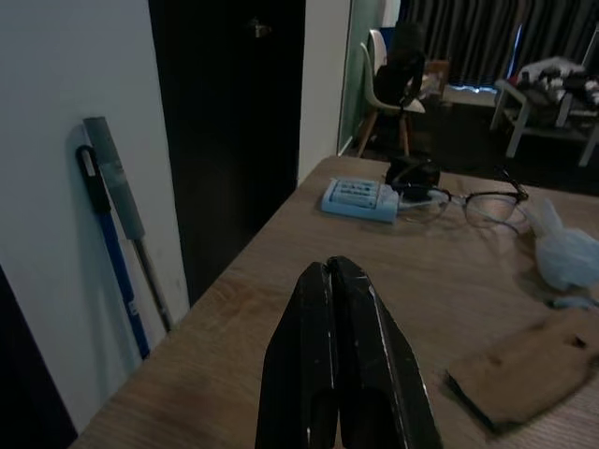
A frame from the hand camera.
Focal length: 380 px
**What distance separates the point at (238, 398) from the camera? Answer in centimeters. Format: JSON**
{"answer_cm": 22.7}

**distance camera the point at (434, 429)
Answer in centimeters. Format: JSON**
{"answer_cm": 6.0}

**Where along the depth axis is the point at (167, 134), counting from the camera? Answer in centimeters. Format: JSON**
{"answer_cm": 74.8}

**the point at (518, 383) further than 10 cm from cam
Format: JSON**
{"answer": true}

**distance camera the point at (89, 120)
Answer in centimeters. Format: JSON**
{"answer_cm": 54.6}

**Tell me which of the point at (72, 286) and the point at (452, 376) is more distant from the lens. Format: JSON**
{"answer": "point at (72, 286)"}

